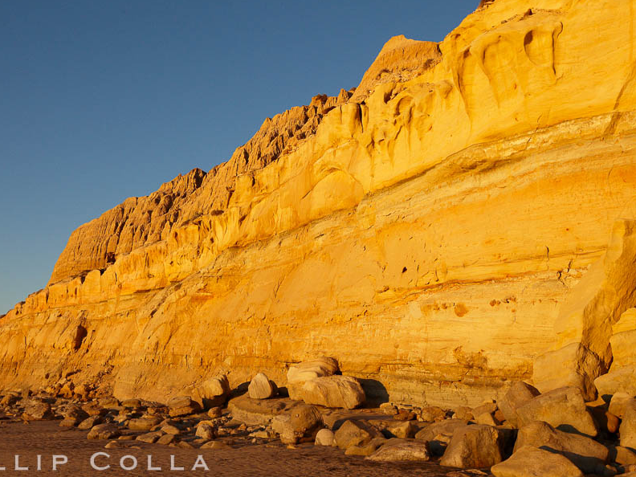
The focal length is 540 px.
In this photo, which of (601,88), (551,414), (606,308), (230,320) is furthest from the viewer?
(230,320)

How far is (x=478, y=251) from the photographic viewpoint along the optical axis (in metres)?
11.9

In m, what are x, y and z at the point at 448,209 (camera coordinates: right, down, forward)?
(3.12, -0.68, 12.97)

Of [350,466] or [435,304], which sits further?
[435,304]

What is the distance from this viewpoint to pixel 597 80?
10.7m

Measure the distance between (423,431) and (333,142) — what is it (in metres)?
11.5

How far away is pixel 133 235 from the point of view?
1753 inches

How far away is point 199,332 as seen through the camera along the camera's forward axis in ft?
71.9

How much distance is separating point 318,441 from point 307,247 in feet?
30.0

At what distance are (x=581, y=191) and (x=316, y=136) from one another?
10.7m

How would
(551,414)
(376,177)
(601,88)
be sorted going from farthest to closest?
(376,177) > (601,88) > (551,414)

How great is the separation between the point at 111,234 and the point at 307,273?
33933mm

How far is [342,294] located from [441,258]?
12.5 feet

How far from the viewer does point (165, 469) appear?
8460 millimetres

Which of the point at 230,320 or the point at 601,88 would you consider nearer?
the point at 601,88

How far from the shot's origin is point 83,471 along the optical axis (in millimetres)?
8606

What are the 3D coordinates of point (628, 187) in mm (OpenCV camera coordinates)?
(5653, -926, 9926)

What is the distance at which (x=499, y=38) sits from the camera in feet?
39.6

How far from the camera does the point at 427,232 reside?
527 inches

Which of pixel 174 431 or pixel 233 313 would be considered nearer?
pixel 174 431

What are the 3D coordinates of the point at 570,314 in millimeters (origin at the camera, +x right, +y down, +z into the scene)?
(4303, 1296, 9216)

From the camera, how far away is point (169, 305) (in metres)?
24.8

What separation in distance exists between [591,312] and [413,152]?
23.1 ft
